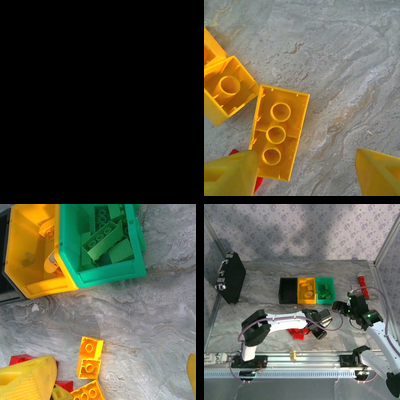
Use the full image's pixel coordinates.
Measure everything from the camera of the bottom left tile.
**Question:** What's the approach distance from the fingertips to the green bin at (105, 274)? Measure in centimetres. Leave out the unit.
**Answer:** 17.8

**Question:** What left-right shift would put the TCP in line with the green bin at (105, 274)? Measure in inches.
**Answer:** left: 1.0

